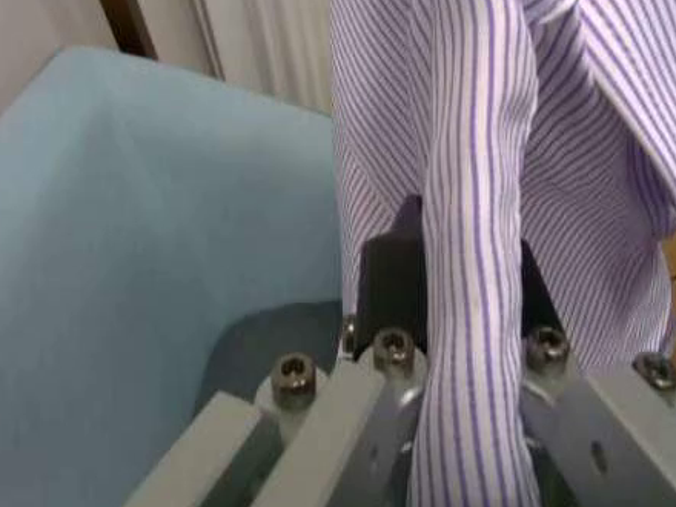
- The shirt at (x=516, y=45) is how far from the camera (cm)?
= 10.7
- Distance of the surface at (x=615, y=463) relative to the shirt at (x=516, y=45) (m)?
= 0.067
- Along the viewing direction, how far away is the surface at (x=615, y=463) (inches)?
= 3.1
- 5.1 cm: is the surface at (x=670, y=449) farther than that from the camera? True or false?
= True
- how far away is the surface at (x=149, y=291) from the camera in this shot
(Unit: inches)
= 27.9
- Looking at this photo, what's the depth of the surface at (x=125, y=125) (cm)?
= 64.2
